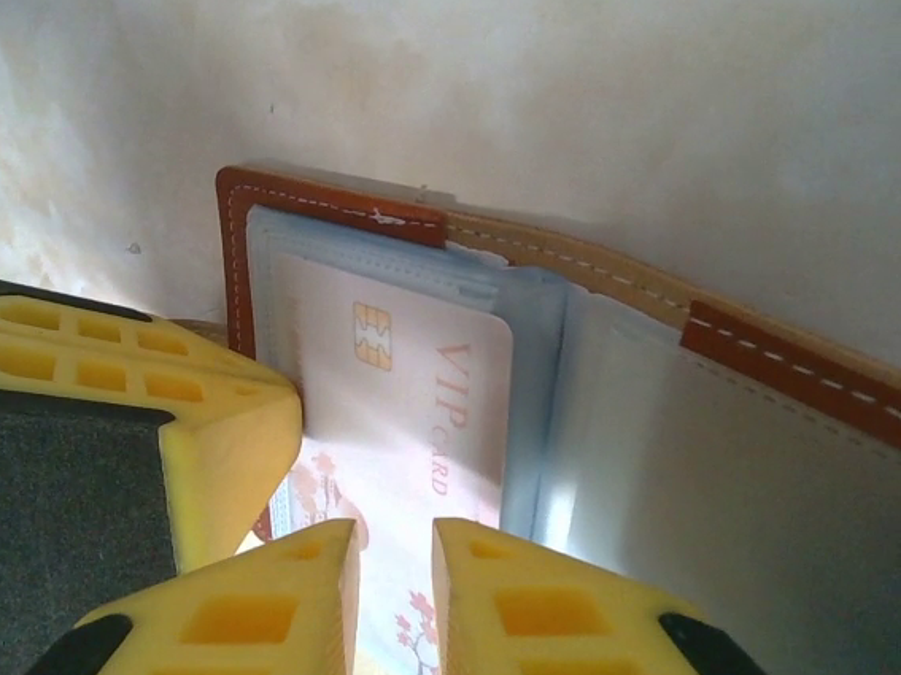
- the card holder at column 719, row 467 lateral displacement from the fingertips (cm; count right as positive): +4.4
- in-hand camera vertical offset from the tool axis to the card holder at column 719, row 467 (cm; count up as positive): +1.6
- sensor-to-card holder at column 719, row 467 distance (cm): 8.5
